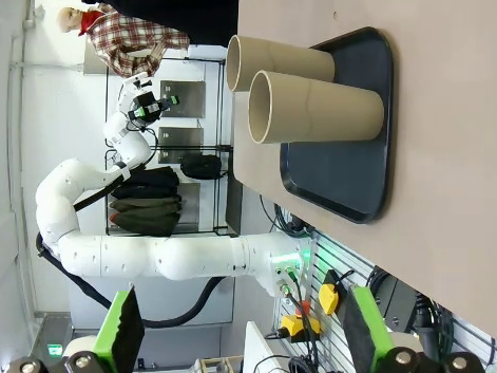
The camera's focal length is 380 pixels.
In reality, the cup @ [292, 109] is 0.072 m wide.
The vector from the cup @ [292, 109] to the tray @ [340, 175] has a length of 0.196 m.
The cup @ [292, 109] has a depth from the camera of 0.407 m.
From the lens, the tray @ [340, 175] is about 0.564 m away.
